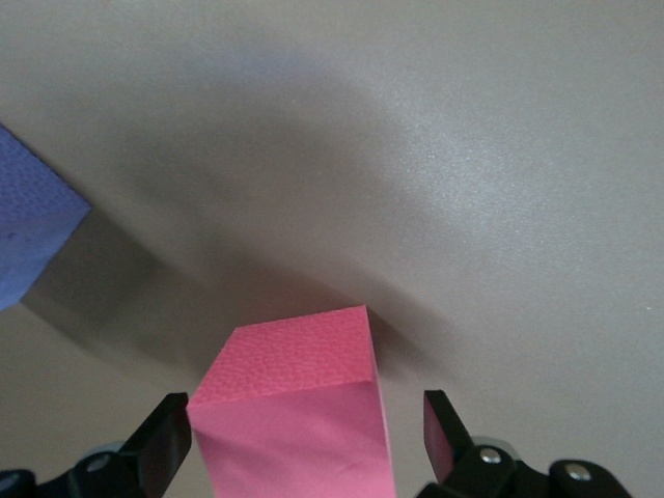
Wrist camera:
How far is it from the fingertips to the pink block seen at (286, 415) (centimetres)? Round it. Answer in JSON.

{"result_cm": 4}

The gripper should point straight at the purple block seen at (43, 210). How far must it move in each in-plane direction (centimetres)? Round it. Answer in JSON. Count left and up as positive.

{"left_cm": 10, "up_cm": 8}

